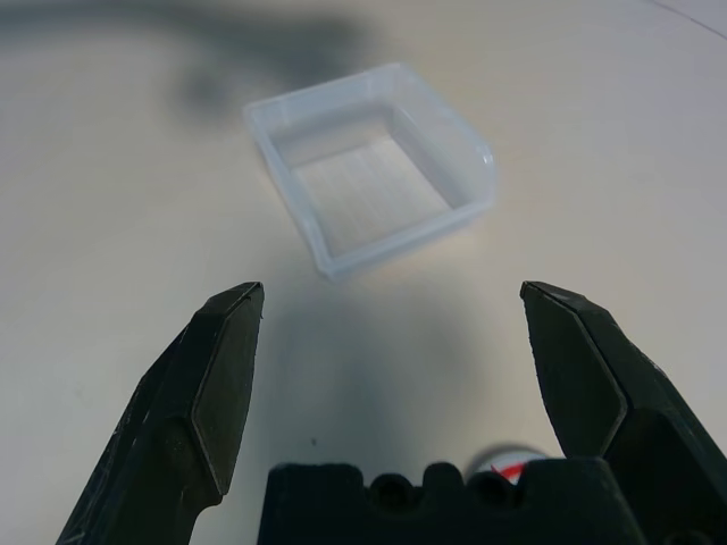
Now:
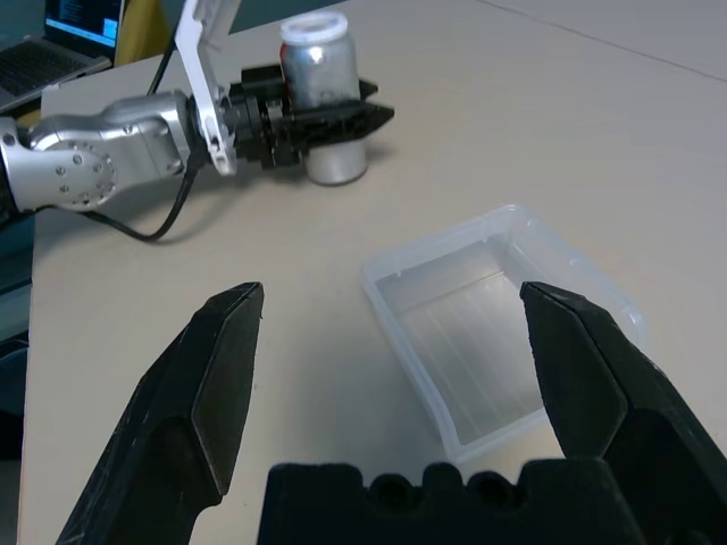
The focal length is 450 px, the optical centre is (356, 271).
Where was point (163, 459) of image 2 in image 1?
on the gripper
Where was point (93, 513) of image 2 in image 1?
on the gripper
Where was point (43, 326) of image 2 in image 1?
out of view
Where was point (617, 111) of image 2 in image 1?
out of view
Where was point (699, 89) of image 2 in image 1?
out of view
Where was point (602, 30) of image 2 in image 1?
out of view
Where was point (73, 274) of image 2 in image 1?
out of view
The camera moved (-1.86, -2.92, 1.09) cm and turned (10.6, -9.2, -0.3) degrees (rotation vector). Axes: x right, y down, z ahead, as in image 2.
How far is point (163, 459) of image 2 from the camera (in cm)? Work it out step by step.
Match in image 1: it moves with the camera, so can't triangulate
Depth: about 7.3 cm
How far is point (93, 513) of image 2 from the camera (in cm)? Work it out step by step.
Match in image 1: it moves with the camera, so can't triangulate
Depth: about 6.2 cm
